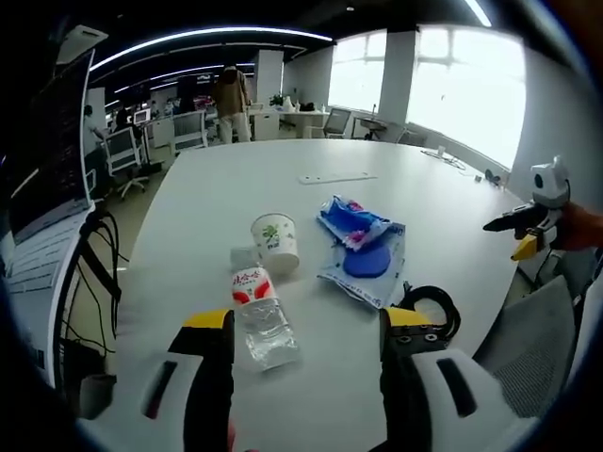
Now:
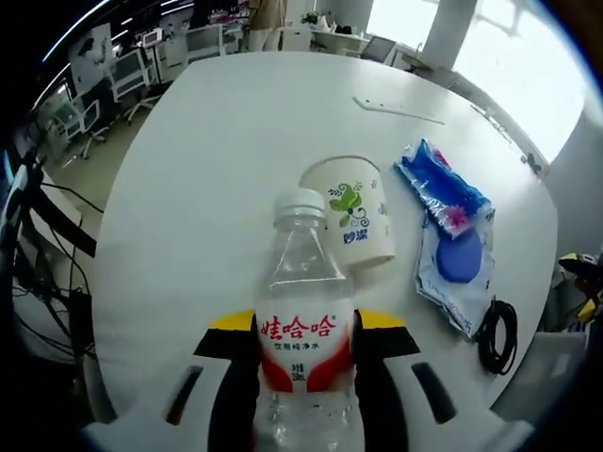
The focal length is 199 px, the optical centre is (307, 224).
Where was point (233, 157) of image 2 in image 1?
[217, 224]
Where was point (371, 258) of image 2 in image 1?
[282, 256]
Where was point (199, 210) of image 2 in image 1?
[199, 250]
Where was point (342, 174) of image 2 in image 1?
[269, 221]
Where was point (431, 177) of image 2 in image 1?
[340, 218]
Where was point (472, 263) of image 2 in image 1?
[378, 263]
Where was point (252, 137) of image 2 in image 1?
[228, 212]
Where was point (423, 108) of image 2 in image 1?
[358, 171]
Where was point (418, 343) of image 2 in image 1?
[334, 312]
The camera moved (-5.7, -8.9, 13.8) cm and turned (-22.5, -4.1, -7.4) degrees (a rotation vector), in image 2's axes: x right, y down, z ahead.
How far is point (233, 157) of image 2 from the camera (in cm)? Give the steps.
Same point in image 1: (217, 224)
Lens distortion: too large to triangulate
Depth ≈ 22.1 cm
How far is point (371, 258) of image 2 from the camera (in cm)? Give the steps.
Same point in image 1: (282, 256)
Lens distortion: small
Corrected for the turn = (282, 256) rotated by (22.5, 4.1, 7.4) degrees = (297, 174)
Parallax in y = 174 − 258 = -84 px
Pixels from centre = 174 − 224 = -50 px
Depth = (focal length × move down − pixels from centre × move ahead) / parallax = (199 × (-8.9) − (-50) × 13.8) / (-84) = (-1771.1 − (-690)) / (-84) = -1081.1 / (-84) = 12.9 cm
